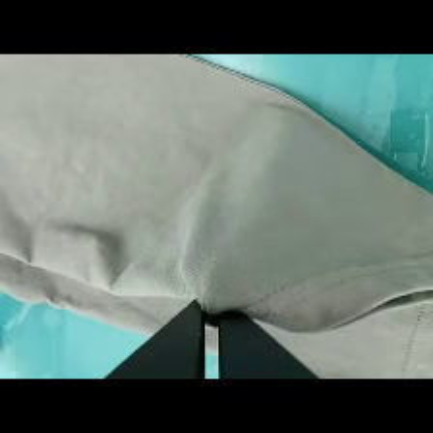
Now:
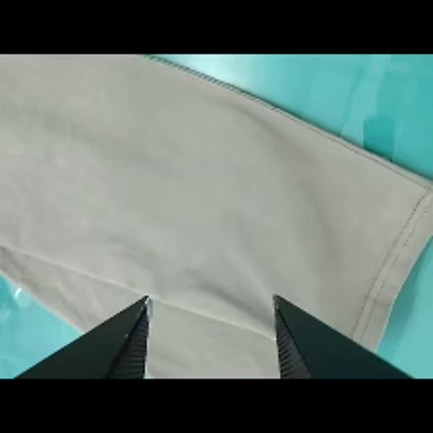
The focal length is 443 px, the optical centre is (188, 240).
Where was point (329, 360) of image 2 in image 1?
on the gripper
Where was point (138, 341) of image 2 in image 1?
on the gripper
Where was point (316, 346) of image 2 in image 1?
on the gripper
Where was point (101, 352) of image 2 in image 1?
on the gripper
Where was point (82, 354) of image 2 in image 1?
on the gripper
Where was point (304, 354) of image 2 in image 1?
on the gripper
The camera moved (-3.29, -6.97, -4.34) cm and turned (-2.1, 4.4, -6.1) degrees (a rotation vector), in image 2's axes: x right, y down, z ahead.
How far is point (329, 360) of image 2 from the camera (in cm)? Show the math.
Same point in image 1: it moves with the camera, so can't triangulate
Estimated depth ≈ 11.2 cm
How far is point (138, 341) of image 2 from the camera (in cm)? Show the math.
Same point in image 1: it moves with the camera, so can't triangulate
Estimated depth ≈ 14.9 cm
